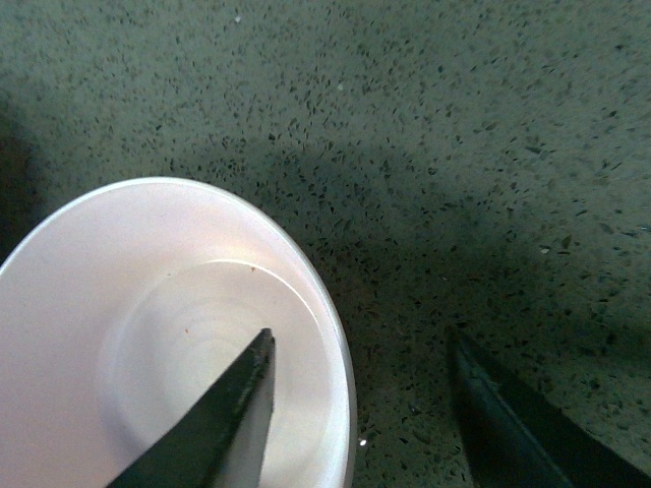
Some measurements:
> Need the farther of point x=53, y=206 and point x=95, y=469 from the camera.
point x=53, y=206
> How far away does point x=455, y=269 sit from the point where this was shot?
12.8 centimeters
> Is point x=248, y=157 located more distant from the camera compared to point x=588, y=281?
yes
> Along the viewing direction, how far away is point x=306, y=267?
9.1 centimeters
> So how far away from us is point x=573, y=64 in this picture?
13.3 centimeters
